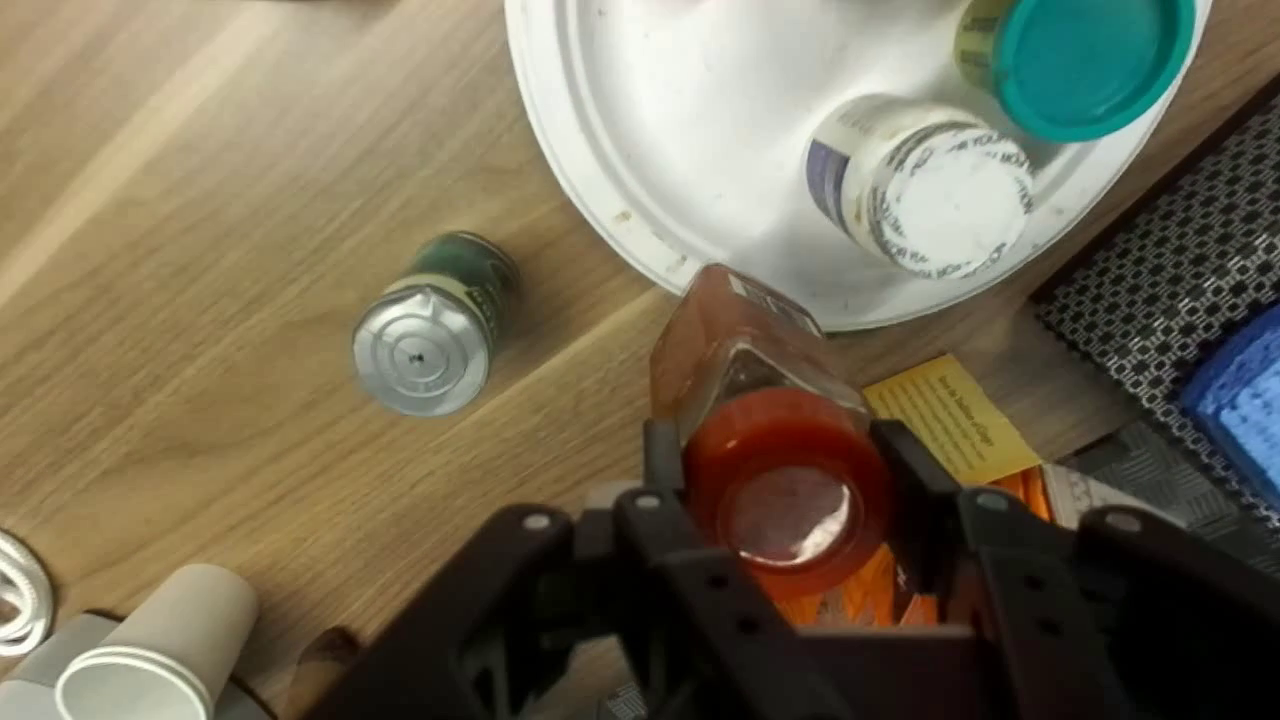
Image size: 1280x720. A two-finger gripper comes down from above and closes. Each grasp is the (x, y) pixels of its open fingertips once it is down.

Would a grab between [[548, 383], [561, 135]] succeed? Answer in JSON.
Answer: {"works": false, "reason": "slips"}

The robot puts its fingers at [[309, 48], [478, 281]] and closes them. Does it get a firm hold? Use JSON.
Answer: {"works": false, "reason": "finger_hits_object"}

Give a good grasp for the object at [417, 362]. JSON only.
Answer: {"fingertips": [[361, 266], [523, 370]]}

